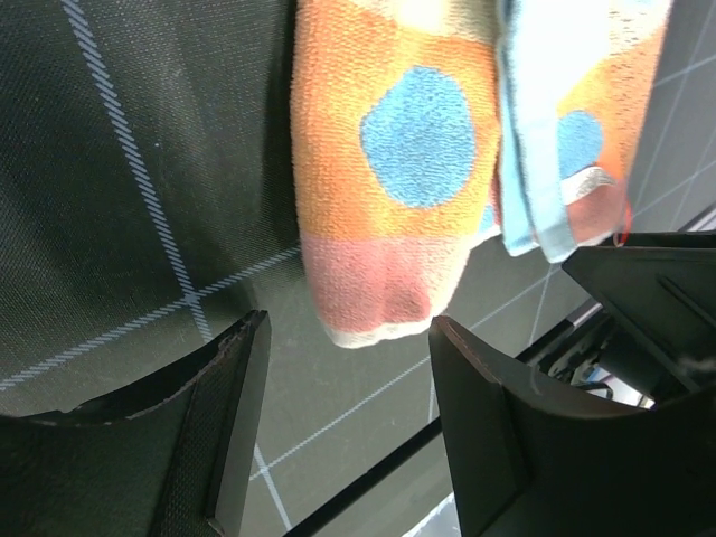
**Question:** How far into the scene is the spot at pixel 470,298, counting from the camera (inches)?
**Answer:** ~9.5 in

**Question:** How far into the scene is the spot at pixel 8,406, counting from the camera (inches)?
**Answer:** ~4.6 in

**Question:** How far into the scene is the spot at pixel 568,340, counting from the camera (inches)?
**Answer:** ~14.7 in

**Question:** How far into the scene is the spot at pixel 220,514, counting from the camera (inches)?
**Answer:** ~3.7 in

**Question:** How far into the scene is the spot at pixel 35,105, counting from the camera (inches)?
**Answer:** ~3.5 in

